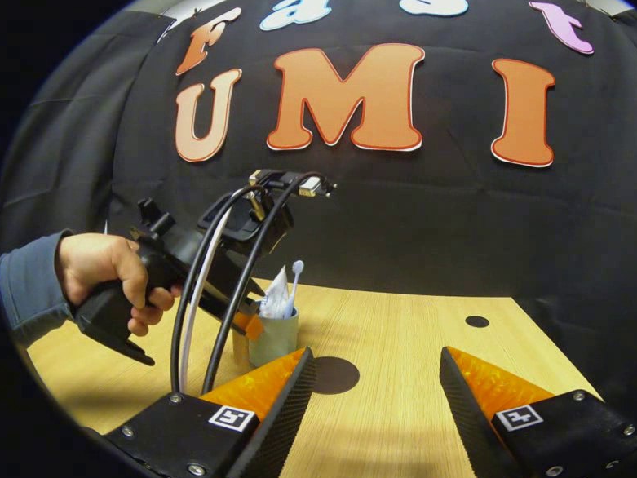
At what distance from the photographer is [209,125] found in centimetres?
70.4

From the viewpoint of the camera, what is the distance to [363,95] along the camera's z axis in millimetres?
511

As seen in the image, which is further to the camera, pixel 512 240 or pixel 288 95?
pixel 288 95

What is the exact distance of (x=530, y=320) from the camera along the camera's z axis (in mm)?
422

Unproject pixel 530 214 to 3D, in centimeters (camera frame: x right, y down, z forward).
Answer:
(48.2, -7.0, 46.2)

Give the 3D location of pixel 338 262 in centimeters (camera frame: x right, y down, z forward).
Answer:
(5.3, 6.9, 69.3)

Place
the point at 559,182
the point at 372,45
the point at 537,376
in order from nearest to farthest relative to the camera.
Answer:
the point at 537,376, the point at 559,182, the point at 372,45

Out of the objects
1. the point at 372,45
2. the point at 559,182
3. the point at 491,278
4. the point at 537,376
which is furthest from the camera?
the point at 491,278

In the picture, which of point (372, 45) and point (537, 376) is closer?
point (537, 376)

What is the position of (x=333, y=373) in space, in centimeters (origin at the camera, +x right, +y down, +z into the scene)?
(1.2, 22.7, 34.9)

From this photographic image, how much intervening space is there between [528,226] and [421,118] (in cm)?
38.2

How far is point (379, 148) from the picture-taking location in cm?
54.4

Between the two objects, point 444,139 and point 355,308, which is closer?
point 444,139

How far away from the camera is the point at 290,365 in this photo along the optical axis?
0.426 feet

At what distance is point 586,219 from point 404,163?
501mm

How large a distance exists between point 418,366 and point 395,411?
0.116 m

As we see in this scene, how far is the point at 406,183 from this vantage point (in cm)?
55.6

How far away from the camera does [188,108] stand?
722 mm

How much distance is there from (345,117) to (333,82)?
4.30 inches

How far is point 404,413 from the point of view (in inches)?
9.68

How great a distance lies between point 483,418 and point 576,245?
69.0 cm

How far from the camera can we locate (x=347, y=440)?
0.209m

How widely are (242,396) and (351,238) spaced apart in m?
0.579
